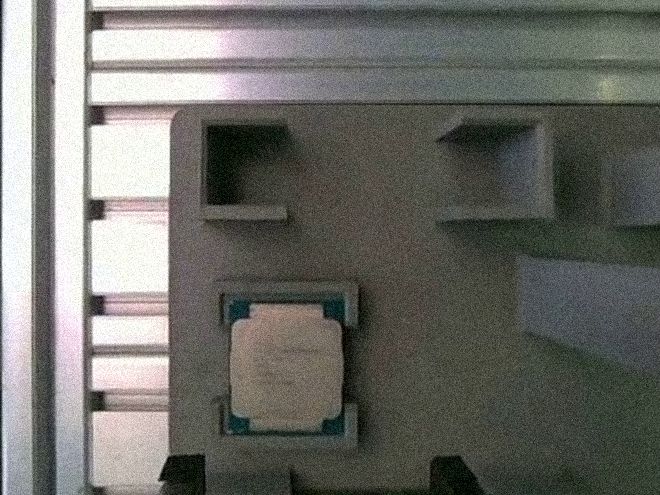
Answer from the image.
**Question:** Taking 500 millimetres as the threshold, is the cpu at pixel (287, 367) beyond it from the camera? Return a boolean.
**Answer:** False

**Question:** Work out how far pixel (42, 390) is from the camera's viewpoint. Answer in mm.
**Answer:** 271 millimetres.

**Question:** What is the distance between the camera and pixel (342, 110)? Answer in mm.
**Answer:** 271 millimetres.

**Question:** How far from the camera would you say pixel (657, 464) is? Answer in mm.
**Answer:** 285 millimetres.

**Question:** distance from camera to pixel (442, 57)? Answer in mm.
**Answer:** 279 millimetres.

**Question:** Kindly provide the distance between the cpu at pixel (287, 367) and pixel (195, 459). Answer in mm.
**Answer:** 108 millimetres.

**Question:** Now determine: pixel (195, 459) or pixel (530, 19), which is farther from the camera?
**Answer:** Pixel (530, 19).

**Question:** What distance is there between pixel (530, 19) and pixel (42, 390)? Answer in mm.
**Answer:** 259 millimetres.

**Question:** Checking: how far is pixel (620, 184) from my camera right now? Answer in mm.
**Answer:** 267 millimetres.

